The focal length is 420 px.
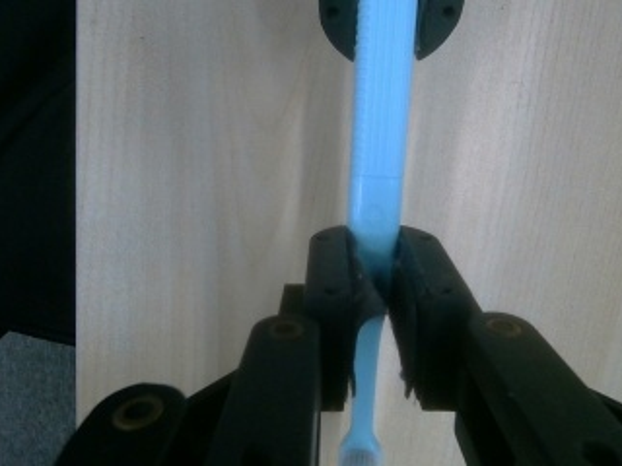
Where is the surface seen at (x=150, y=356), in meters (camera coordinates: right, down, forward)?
(-0.060, 0.046, 0.162)

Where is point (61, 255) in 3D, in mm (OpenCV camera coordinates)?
(-135, 12, 234)

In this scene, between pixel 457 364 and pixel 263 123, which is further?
pixel 263 123

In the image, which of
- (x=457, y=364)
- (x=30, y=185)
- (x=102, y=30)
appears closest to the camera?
(x=457, y=364)

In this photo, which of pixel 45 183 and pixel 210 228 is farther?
pixel 45 183

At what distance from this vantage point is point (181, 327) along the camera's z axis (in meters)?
0.158

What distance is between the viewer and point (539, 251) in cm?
14.2

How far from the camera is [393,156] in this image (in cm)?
8.1

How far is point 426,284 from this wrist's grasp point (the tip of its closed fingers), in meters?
0.041

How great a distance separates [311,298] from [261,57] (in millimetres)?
93

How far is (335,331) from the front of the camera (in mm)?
70

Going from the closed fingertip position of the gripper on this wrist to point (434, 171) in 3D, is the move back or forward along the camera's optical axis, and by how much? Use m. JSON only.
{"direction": "forward", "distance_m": 0.026}

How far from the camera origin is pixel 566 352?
5.92 inches

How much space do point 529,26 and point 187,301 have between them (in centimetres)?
14.6

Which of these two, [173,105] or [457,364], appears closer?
[457,364]

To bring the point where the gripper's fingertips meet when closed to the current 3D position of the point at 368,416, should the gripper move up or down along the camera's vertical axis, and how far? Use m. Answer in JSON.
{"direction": "down", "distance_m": 0.041}

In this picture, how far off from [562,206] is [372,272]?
88 millimetres

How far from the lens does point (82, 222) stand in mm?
151

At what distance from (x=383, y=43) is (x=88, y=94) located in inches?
4.22

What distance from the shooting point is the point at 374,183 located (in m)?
0.083

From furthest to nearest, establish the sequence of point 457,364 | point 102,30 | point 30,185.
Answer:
1. point 30,185
2. point 102,30
3. point 457,364

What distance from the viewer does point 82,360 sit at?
0.164 metres

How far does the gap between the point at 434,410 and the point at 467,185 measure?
86 millimetres

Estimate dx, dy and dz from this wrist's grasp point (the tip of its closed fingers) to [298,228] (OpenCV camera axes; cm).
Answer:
(-1.9, -0.8, 3.4)

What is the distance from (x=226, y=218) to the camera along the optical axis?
147mm

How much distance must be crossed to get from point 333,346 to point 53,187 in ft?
0.658

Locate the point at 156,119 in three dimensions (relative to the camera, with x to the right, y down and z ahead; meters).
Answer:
(-0.050, -0.037, 0.140)
